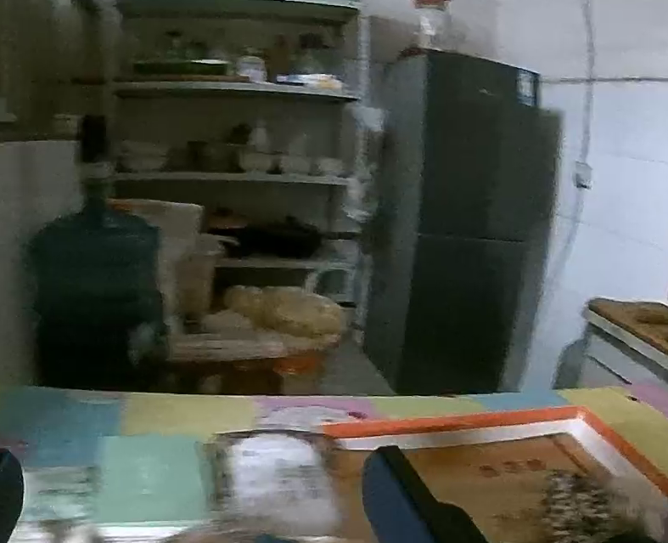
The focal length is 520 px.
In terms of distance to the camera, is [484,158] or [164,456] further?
[484,158]

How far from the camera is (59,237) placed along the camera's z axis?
0.919 metres

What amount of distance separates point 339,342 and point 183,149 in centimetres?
109.1

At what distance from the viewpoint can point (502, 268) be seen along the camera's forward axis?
2.229 metres

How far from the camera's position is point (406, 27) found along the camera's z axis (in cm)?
237.8

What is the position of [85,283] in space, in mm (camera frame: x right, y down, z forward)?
(-487, 20, 946)

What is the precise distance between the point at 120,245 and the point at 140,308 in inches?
5.58

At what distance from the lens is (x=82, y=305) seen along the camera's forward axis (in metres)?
0.954

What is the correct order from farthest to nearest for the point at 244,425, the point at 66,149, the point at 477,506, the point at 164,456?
the point at 66,149, the point at 244,425, the point at 477,506, the point at 164,456

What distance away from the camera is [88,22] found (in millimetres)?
1835

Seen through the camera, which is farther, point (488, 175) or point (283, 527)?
point (488, 175)

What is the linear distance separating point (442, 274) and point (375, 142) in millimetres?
685

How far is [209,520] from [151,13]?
7.194 feet

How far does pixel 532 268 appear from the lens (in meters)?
2.310

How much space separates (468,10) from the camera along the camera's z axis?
8.058ft

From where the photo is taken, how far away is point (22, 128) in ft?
3.171

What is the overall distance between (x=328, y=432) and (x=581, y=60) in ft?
7.172

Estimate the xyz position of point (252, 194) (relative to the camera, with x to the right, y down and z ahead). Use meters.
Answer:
(-0.344, -0.334, 2.224)

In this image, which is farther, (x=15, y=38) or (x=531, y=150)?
(x=531, y=150)

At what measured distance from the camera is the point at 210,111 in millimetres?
2101

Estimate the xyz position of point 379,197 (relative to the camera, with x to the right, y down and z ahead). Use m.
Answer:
(0.215, -0.333, 2.362)

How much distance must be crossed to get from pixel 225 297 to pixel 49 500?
4.729 ft

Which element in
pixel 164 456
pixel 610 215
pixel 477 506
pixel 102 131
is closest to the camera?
pixel 164 456
